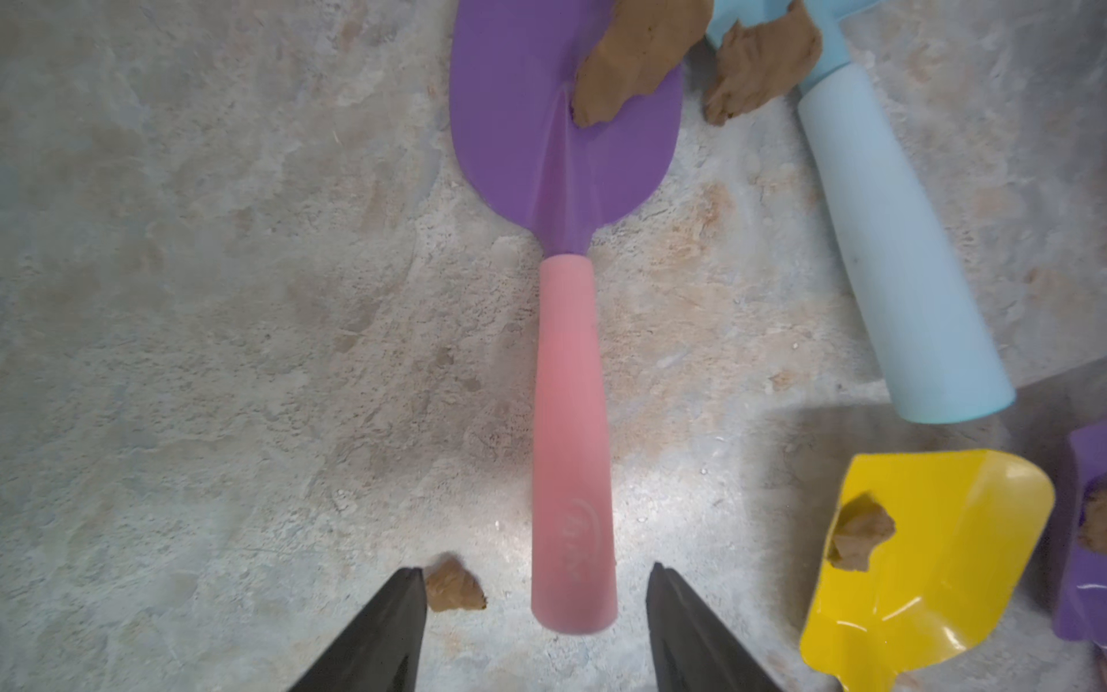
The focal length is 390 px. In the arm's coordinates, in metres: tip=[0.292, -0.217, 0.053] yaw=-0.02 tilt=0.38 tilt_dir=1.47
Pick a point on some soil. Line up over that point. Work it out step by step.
Soil: pixel (635, 53)
Going straight down, the gripper lands at: (538, 570)
Offset right in the picture ≈ 0.028 m
Offset up in the picture ≈ 0.131 m
Picture right, in the arm's axes = (cos(yaw), sin(yaw)) = (cos(-0.02), sin(-0.02)) = (1.000, -0.020)
Picture up, in the arm's axes = (-sin(yaw), cos(yaw)) = (0.020, 1.000)
Move = offset right × picture right + offset up × picture up = 0.028 × (1.000, -0.020) + 0.131 × (0.020, 1.000) = (0.031, 0.130) m
New position = tip + move = (0.292, -0.217) + (0.031, 0.130) = (0.323, -0.087) m
Length of the move = √(0.031² + 0.130²) = 0.134 m
Lined up already (within 0.02 m)? 0.134 ≥ 0.02, so no
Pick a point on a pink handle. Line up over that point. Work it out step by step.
Pink handle: pixel (572, 420)
Going straight down, the gripper lands at: (538, 570)
Offset right in the picture ≈ 0.009 m
Offset up in the picture ≈ 0.035 m
Picture right, in the arm's axes = (cos(yaw), sin(yaw)) = (cos(-0.02), sin(-0.02)) = (1.000, -0.020)
Picture up, in the arm's axes = (-sin(yaw), cos(yaw)) = (0.020, 1.000)
Move = offset right × picture right + offset up × picture up = 0.009 × (1.000, -0.020) + 0.035 × (0.020, 1.000) = (0.010, 0.035) m
New position = tip + move = (0.292, -0.217) + (0.010, 0.035) = (0.302, -0.182) m
Length of the move = √(0.010² + 0.035²) = 0.036 m
Lined up already (within 0.02 m)? 0.036 ≥ 0.02, so no
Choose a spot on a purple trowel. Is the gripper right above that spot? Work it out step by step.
Purple trowel: pixel (520, 120)
Going straight down, the gripper lands at: (538, 570)
Offset right in the picture ≈ -0.003 m
Offset up in the picture ≈ 0.120 m
Picture right, in the arm's axes = (cos(yaw), sin(yaw)) = (cos(-0.02), sin(-0.02)) = (1.000, -0.020)
Picture up, in the arm's axes = (-sin(yaw), cos(yaw)) = (0.020, 1.000)
Move = offset right × picture right + offset up × picture up = -0.003 × (1.000, -0.020) + 0.120 × (0.020, 1.000) = (-0.001, 0.120) m
New position = tip + move = (0.292, -0.217) + (-0.001, 0.120) = (0.291, -0.097) m
Length of the move = √((-0.001)² + 0.120²) = 0.120 m
Lined up (within 0.02 m)? 0.120 ≥ 0.02, so no
